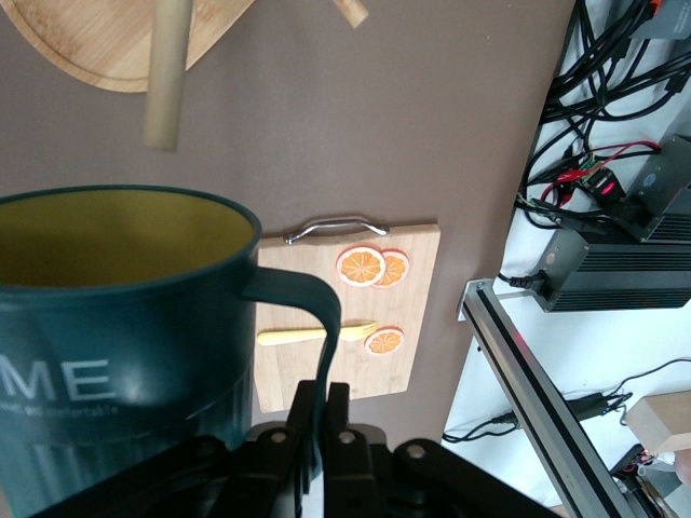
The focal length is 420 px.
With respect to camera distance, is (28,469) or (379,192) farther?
(379,192)

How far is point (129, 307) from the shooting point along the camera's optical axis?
0.092 metres

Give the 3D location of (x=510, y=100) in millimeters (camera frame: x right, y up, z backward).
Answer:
(160, 161, -412)

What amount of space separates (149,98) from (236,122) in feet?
0.906

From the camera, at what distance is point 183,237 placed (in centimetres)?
15.8

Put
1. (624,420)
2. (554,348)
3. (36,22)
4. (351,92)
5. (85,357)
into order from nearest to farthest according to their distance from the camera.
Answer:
1. (85,357)
2. (36,22)
3. (351,92)
4. (554,348)
5. (624,420)

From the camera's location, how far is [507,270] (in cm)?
58.4

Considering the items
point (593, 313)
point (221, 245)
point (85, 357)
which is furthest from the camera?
point (593, 313)

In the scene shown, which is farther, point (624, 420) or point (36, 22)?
point (624, 420)

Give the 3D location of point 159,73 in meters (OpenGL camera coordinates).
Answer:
(-0.052, 0.052, -0.113)

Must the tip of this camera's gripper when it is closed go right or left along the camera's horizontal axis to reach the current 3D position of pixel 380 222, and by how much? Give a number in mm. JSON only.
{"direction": "right", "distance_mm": 46}

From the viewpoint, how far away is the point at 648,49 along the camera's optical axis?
1.317ft

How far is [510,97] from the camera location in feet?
1.344

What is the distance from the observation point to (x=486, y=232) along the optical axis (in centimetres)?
51.9

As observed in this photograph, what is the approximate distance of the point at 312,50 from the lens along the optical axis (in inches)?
13.71

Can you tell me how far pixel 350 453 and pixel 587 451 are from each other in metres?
0.399

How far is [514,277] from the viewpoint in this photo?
0.580 m

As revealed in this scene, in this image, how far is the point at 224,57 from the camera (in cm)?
33.9

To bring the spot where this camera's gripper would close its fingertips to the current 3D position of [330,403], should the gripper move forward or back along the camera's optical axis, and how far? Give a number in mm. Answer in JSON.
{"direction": "back", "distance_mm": 21}

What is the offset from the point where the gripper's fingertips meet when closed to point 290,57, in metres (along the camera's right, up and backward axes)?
(-0.038, 0.235, -0.185)

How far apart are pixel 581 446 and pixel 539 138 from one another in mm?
324

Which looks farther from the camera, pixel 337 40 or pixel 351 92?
pixel 351 92

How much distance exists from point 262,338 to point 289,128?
0.887 feet

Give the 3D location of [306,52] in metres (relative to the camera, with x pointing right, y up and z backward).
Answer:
(-0.036, 0.177, -0.349)

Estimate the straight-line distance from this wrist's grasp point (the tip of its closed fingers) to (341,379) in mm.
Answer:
488

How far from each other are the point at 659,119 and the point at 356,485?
1.815 feet

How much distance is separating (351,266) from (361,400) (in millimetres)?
326
